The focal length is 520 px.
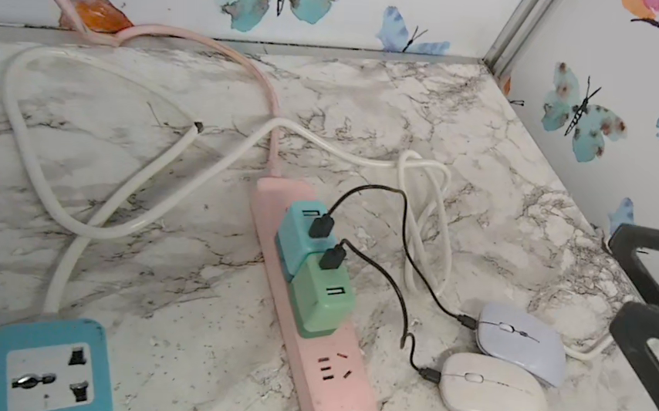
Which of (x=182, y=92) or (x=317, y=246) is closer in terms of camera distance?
(x=317, y=246)

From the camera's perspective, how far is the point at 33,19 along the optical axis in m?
0.508

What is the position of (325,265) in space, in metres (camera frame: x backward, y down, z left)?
(-0.368, 0.039, 0.000)

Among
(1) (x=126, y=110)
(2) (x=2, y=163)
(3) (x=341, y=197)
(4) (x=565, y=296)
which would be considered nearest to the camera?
(2) (x=2, y=163)

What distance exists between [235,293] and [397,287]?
0.135m

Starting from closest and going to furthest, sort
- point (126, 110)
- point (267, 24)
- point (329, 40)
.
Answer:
point (126, 110) < point (267, 24) < point (329, 40)

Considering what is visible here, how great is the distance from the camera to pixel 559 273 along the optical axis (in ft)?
1.882

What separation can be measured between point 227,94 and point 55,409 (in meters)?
0.295

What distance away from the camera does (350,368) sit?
1.256ft

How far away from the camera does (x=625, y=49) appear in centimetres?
65.1

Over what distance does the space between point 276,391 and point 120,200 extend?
16.6 cm

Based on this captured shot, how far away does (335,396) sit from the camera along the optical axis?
14.45 inches

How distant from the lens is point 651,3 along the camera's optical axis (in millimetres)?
614

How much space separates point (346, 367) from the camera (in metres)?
0.382

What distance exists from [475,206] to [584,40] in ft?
1.072

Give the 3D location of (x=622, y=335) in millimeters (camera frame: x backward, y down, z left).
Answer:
(-189, 51, -119)

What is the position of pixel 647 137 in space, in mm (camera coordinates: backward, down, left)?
(-638, -93, -433)

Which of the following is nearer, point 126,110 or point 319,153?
point 126,110

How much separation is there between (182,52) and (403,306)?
293 mm

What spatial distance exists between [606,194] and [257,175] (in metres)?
0.505

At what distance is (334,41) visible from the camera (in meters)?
0.661

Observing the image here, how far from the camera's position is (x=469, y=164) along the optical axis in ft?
2.041

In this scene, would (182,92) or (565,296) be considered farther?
(565,296)
